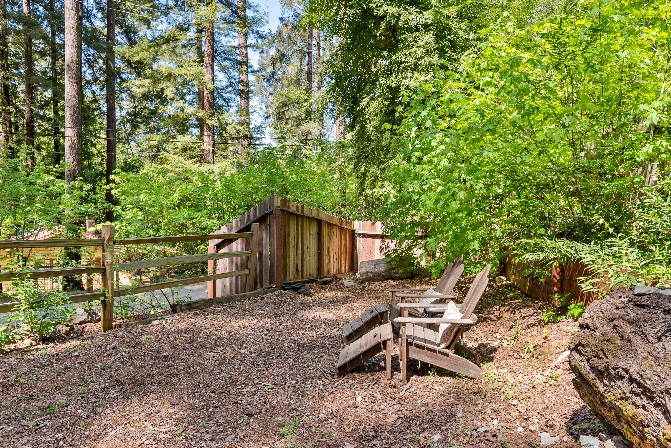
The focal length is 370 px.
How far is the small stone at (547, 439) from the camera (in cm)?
220.3
